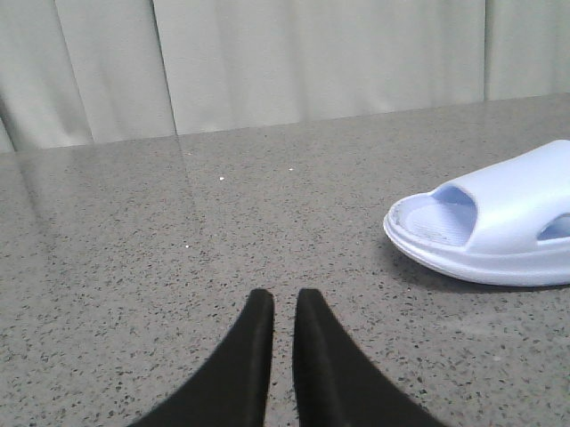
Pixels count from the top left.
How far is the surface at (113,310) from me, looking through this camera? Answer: 26.9 centimeters
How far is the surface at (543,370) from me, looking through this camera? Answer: 19.5 centimeters
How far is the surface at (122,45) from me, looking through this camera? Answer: 57.3 centimeters
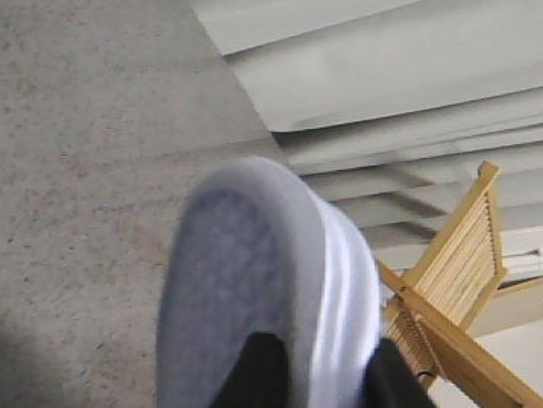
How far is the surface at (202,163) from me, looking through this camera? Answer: 68.5 centimeters
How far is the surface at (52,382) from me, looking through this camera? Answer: 41.6 centimeters
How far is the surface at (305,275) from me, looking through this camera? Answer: 10.9 centimeters
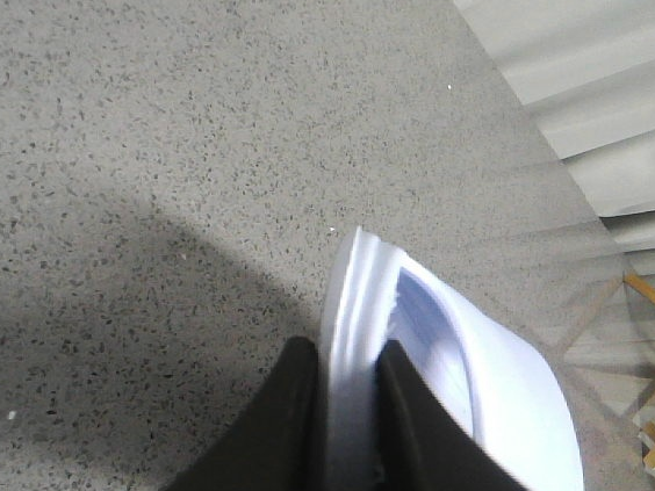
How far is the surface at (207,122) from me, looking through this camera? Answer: 28.1 centimeters
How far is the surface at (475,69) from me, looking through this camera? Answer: 57.5 centimeters
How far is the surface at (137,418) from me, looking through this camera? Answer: 23.1 centimeters
